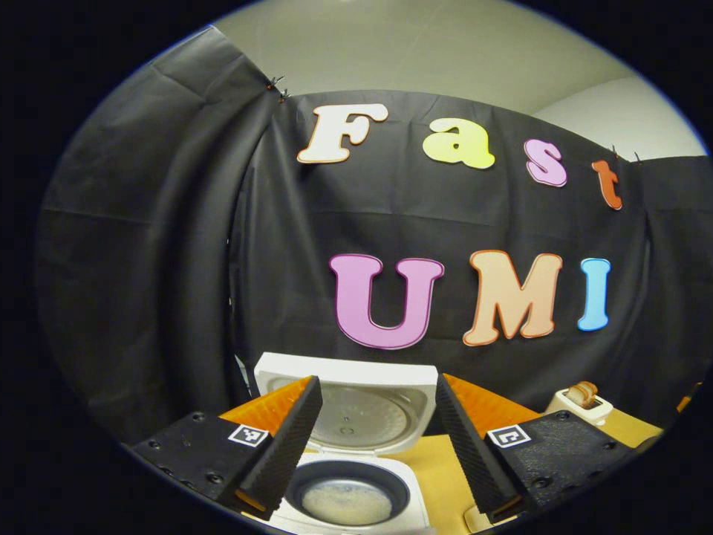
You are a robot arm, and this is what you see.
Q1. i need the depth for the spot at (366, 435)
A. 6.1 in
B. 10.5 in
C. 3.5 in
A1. B.

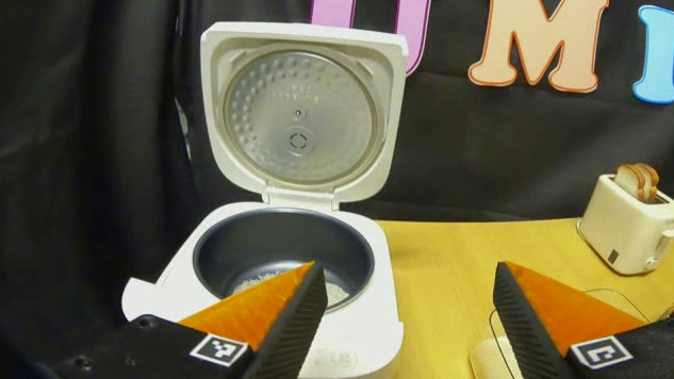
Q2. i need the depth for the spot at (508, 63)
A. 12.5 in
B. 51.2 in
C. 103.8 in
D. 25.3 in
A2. D.

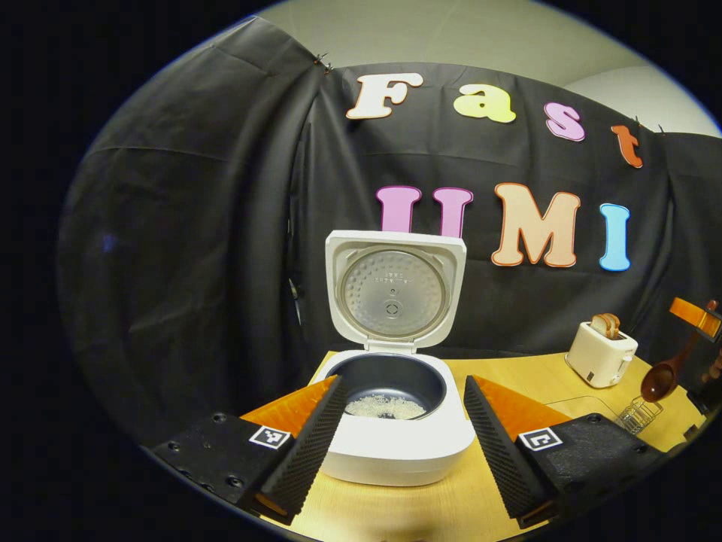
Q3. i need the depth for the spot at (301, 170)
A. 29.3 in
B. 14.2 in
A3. A.

